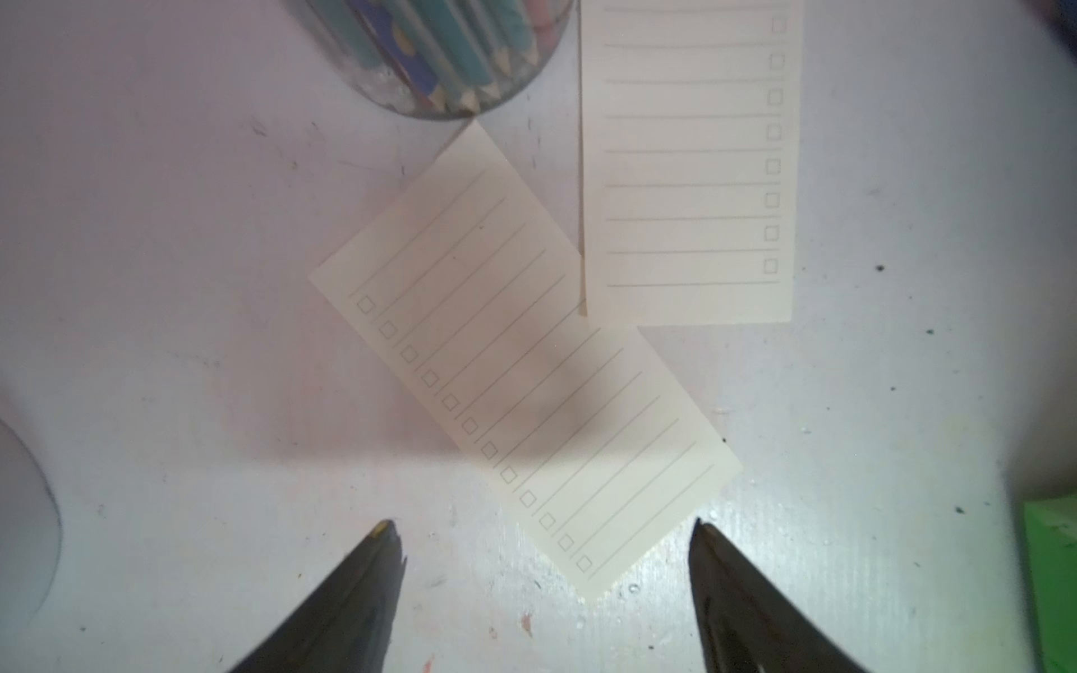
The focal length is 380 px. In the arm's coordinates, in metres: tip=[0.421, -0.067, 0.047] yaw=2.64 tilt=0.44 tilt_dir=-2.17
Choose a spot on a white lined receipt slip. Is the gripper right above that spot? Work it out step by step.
White lined receipt slip: pixel (596, 450)
Where the gripper would land: (536, 484)
Error right in the image ≈ 0.021 m
Error up in the image ≈ 0.012 m
Image right, in the arm's axes = (cos(yaw), sin(yaw)) = (cos(2.64), sin(2.64)) = (-0.877, 0.481)
Image up, in the arm's axes = (-sin(yaw), cos(yaw)) = (-0.481, -0.877)
Move = error right × image right + error up × image up = 0.021 × (-0.877, 0.481) + 0.012 × (-0.481, -0.877) = (-0.024, 0.000) m
Goal = tip + move = (0.421, -0.067) + (-0.024, 0.000) = (0.397, -0.067) m
Distance to move = √((-0.024)² + 0.000²) = 0.024 m
Lined up (within 0.02 m)? 0.024 ≥ 0.02, so no
